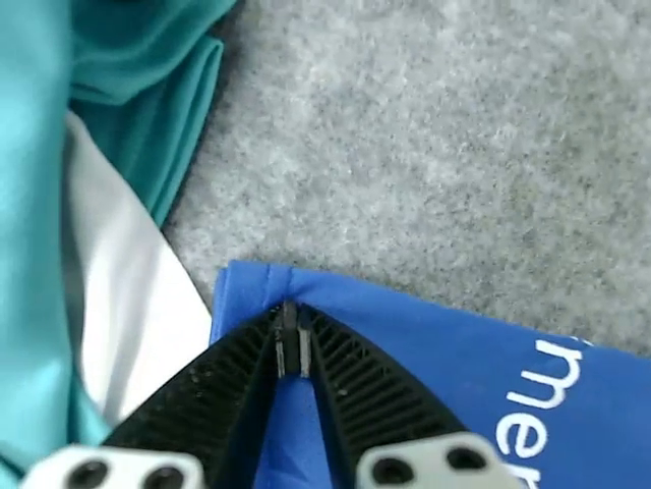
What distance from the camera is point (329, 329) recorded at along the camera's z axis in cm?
11.4

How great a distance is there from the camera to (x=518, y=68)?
0.408ft

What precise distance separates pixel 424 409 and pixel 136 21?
4.09 inches

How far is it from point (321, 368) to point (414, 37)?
8.8 centimetres

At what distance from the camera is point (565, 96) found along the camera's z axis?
0.410ft

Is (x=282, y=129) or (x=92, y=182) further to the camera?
(x=282, y=129)

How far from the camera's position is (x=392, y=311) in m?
0.121

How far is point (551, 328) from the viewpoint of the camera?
0.414 ft

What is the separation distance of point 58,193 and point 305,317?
62 millimetres

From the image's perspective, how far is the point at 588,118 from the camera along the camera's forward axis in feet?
0.411

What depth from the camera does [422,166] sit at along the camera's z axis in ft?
0.407

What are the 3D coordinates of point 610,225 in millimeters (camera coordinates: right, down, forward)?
(81, -4, 126)

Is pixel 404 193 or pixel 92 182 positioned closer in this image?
pixel 92 182

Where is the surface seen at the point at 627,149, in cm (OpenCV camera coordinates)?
(8.5, -2.4, 12.6)

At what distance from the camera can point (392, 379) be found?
9.7 centimetres

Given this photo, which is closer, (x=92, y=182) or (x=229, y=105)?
(x=92, y=182)

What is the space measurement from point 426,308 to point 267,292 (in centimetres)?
4.2

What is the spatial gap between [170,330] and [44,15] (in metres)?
0.074

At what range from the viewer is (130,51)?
103mm

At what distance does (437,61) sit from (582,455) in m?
0.113

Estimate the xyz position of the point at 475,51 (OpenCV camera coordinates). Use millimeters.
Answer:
(43, -50, 124)
